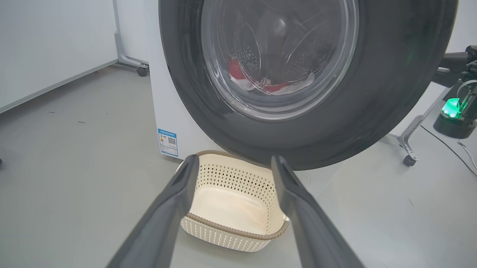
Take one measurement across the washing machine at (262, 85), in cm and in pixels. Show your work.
Real span ≈ 57.8 cm
Opposite edges: (151, 85), (427, 85)
Span in pixels = 427 - 151 = 276 px
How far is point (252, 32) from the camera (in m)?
0.45
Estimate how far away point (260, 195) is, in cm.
62.3
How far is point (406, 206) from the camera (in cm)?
76.4
